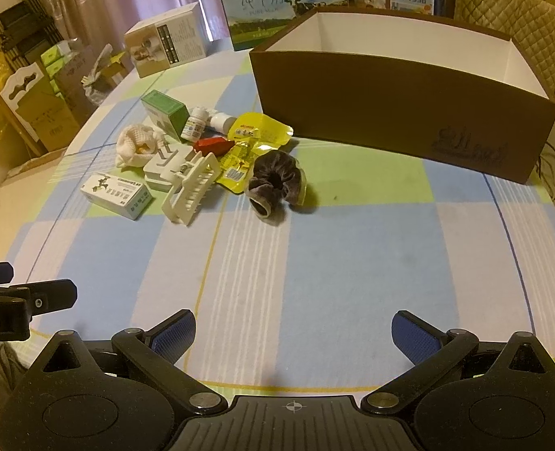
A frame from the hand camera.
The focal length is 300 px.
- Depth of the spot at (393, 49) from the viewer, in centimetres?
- Close to 43.2 cm.
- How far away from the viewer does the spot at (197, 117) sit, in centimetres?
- I'd estimate 39.9 cm.
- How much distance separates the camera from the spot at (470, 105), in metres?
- Roughly 0.240 m from the viewpoint.
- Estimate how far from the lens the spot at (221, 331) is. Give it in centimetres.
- Looks like 23.9 cm.
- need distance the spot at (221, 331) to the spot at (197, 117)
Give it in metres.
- Roughly 0.295 m in a straight line.
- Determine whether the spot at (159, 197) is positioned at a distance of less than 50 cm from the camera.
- Yes
